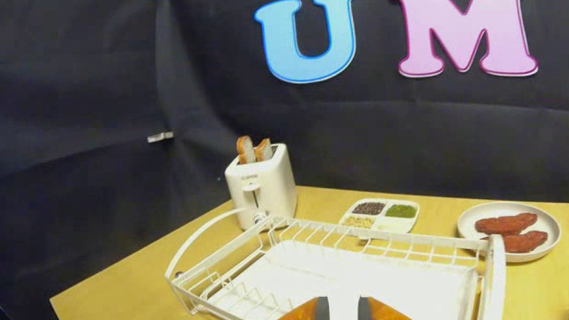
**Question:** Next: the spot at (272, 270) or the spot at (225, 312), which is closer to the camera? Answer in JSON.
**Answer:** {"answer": "spot at (225, 312)"}

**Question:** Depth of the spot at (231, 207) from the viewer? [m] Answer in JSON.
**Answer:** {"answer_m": 0.846}

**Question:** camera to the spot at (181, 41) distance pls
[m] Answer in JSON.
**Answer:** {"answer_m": 1.006}

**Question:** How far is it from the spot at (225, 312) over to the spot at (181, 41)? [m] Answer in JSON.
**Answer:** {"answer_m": 1.038}

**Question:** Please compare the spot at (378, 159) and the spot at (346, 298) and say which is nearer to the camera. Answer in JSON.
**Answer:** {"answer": "spot at (346, 298)"}

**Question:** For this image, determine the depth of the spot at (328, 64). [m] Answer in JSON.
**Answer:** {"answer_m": 0.773}

